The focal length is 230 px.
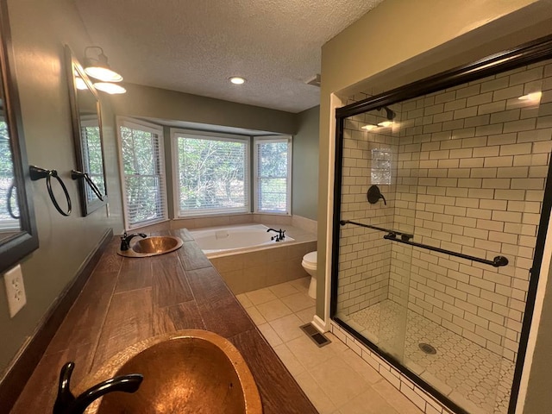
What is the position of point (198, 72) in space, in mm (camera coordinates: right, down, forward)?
(-787, -1375, 2311)

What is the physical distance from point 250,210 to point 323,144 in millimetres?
2469

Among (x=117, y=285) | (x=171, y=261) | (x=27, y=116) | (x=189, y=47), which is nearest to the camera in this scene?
(x=27, y=116)

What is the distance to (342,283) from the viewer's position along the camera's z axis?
6.94 ft

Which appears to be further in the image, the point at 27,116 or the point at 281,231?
the point at 281,231

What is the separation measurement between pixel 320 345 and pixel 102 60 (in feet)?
8.52

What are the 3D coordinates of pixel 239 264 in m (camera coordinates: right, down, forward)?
(-0.44, 0.69, 2.72)

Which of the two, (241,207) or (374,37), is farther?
(241,207)

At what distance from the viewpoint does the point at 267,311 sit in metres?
2.41

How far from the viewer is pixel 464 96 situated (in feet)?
6.14

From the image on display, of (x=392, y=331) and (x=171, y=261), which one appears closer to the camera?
(x=171, y=261)

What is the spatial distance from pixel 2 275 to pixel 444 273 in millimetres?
2760

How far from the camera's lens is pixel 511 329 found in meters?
1.70

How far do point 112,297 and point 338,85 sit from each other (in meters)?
1.96

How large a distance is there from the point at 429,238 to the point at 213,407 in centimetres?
227

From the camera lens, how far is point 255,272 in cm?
284

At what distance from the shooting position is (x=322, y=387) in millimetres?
1580

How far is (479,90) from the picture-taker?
178cm

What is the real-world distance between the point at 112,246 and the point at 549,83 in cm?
321

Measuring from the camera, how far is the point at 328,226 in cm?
197

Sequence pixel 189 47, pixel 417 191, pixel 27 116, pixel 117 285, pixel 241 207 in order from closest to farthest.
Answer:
pixel 27 116
pixel 117 285
pixel 189 47
pixel 417 191
pixel 241 207

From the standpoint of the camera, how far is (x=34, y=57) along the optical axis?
85cm

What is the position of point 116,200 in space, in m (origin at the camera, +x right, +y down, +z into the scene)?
(-1.73, -0.07, 2.45)
